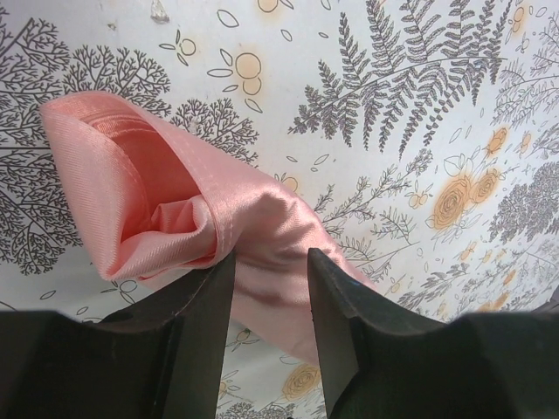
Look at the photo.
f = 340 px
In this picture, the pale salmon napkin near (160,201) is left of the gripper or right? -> Left.
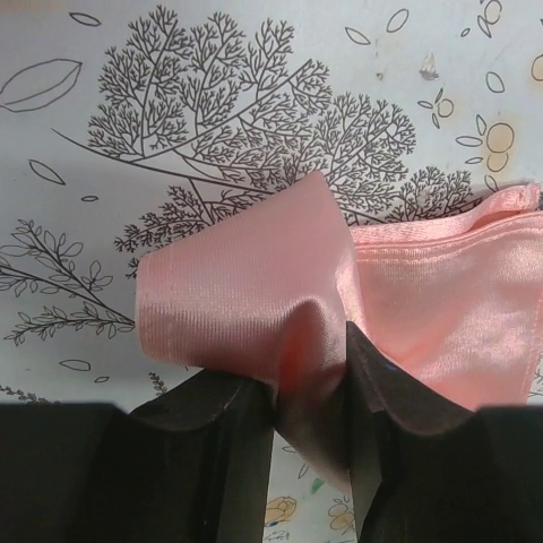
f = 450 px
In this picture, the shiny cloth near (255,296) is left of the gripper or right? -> Left.
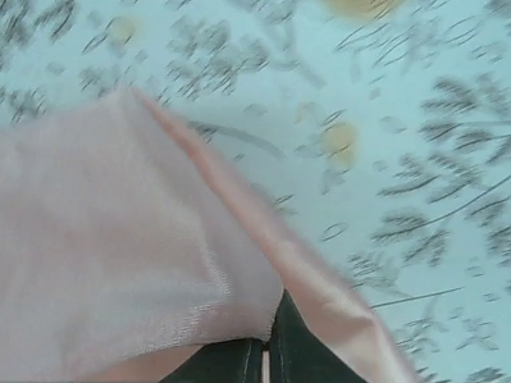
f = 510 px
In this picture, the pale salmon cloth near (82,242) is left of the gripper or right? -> Left.
